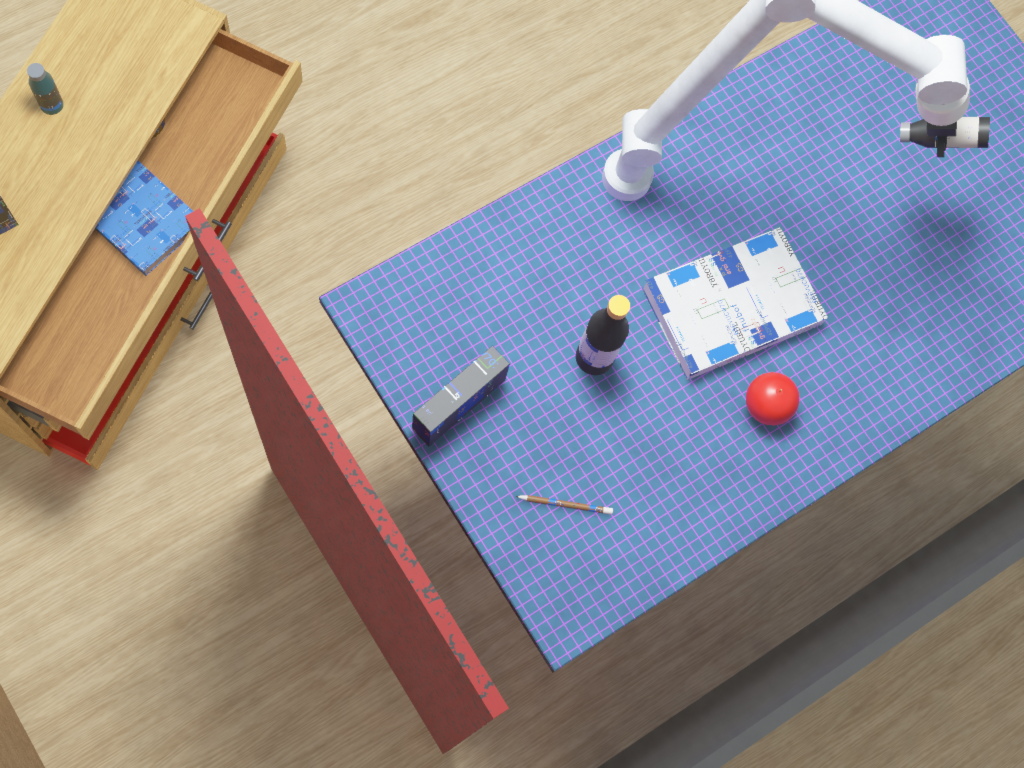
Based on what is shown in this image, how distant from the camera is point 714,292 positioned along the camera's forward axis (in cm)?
211.2

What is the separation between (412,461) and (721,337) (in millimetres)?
993

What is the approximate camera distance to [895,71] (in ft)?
7.54

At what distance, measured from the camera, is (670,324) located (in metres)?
2.09

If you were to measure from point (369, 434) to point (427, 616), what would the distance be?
1387 mm

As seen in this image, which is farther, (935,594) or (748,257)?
(748,257)

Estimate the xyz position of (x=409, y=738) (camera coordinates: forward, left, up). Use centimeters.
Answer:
(272.7, 20.6, -71.3)

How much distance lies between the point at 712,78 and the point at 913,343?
23.59 inches

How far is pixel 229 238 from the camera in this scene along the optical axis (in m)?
2.96

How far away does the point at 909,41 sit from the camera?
1701mm

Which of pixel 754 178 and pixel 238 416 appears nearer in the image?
pixel 754 178

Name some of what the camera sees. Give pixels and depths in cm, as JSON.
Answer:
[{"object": "book", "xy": [733, 303], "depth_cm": 211.0}, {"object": "pen", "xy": [567, 504], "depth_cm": 201.8}]

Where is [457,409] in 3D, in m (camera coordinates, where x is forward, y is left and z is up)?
(1.967, 0.079, -0.037)

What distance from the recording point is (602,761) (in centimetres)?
274.8

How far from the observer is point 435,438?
201.9 centimetres

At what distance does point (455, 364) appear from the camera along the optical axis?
2075 millimetres

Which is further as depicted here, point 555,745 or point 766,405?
point 555,745

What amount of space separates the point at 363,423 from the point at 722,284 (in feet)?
3.44
